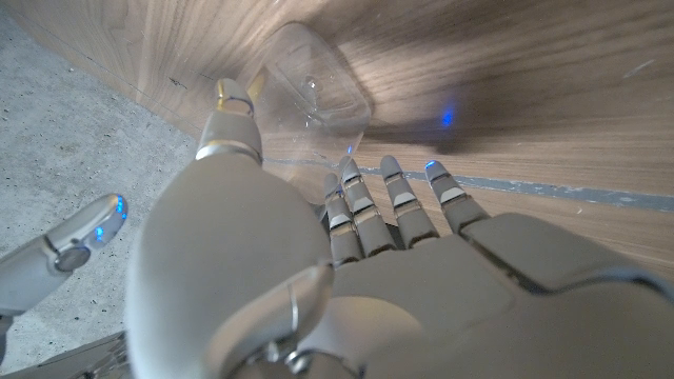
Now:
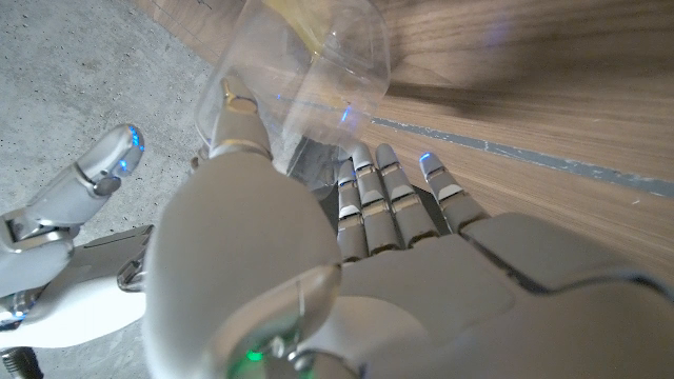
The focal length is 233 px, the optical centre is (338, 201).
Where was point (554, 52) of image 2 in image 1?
[467, 94]
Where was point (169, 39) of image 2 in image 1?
[150, 117]
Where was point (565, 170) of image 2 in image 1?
[513, 190]
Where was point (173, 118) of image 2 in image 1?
[152, 189]
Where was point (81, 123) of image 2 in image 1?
[53, 205]
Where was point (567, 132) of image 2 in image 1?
[501, 157]
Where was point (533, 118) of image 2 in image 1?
[471, 149]
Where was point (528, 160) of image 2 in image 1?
[481, 186]
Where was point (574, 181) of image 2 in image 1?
[524, 200]
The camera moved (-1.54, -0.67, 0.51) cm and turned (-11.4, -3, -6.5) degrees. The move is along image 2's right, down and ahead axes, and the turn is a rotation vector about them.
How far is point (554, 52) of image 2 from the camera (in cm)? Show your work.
In image 1: (467, 94)
Lens distortion: small, but non-square pixels can throw off triangulation
Depth by eye ≈ 11.1 cm
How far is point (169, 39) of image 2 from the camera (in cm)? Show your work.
In image 1: (150, 117)
Lens distortion: small, but non-square pixels can throw off triangulation
Depth by eye ≈ 68.0 cm
